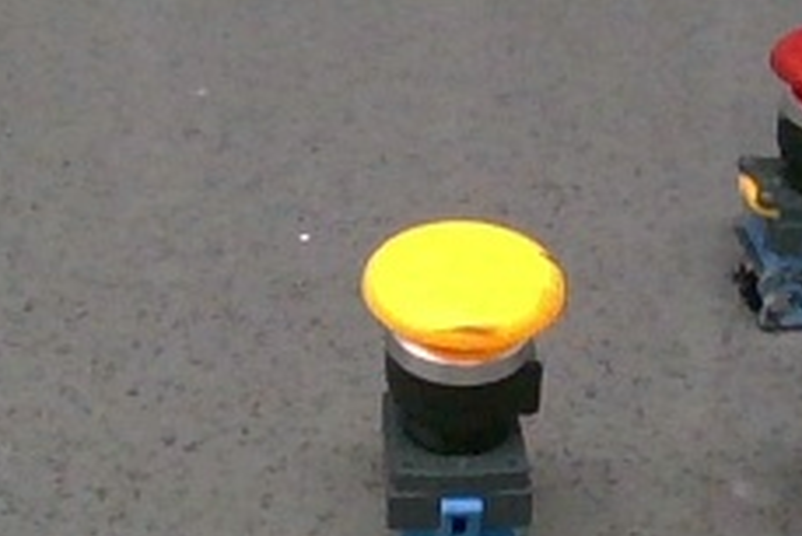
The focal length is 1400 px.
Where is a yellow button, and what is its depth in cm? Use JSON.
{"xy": [460, 285], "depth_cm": 26.4}
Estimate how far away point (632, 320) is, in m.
0.380
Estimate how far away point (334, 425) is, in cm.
34.1
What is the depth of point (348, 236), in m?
0.418
